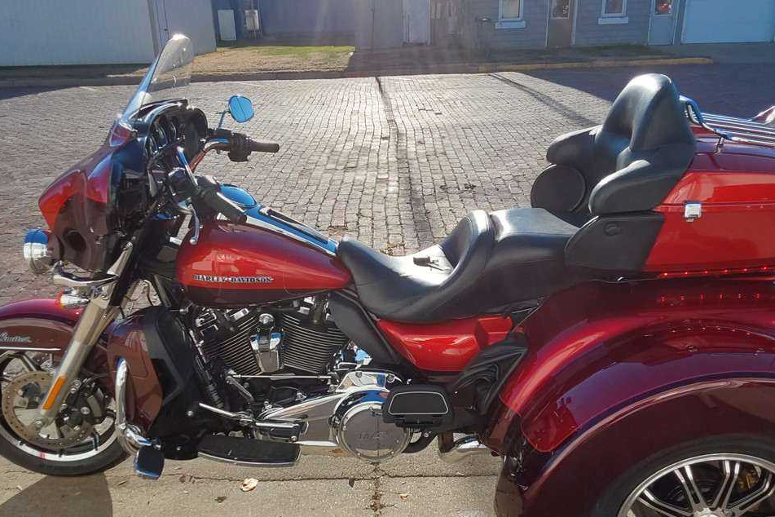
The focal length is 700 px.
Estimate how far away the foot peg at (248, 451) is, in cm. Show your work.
Opposite edges: (197, 446), (298, 458)
Actual span ≈ 29.1 cm
Span in the image = √((298 − 197)² + (458 − 446)²) = 102 px
Depth = focal length × actual span / span in the image = 700 × 29.1 / 102 = 199.7 cm
